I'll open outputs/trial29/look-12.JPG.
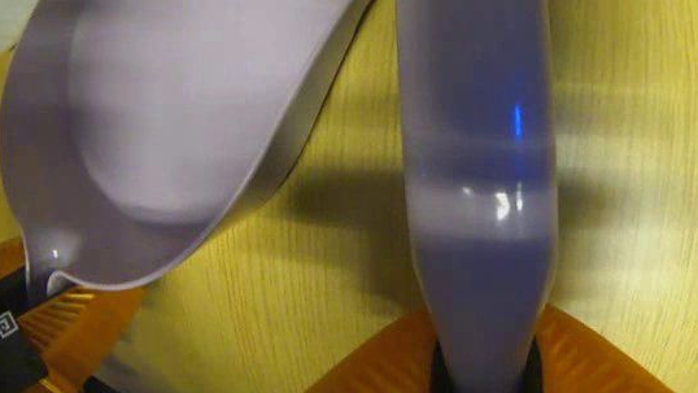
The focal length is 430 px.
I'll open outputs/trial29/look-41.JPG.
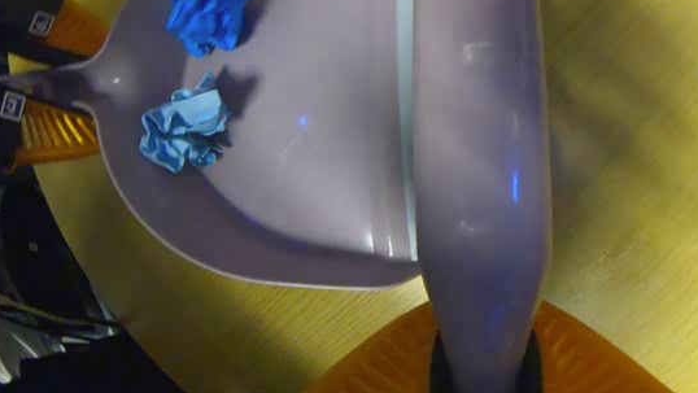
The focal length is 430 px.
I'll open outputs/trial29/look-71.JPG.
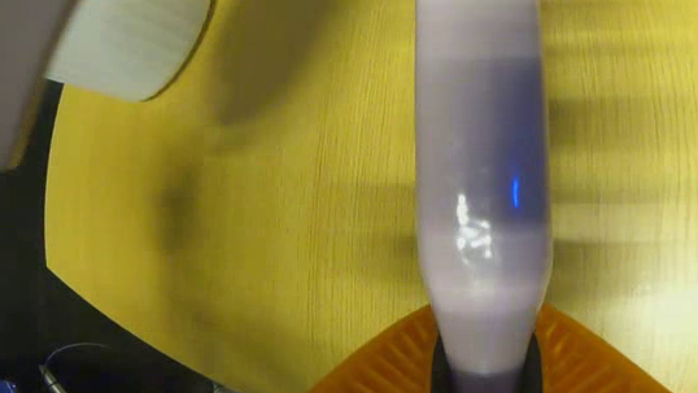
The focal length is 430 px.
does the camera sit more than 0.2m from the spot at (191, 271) yep
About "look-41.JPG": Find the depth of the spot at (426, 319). approximately 0.132m
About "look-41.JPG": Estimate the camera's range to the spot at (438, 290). approximately 0.102m
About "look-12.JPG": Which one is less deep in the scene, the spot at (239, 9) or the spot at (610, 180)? the spot at (610, 180)
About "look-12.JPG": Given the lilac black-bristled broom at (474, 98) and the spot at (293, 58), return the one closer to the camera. the lilac black-bristled broom at (474, 98)
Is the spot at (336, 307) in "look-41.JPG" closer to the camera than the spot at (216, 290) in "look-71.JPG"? yep
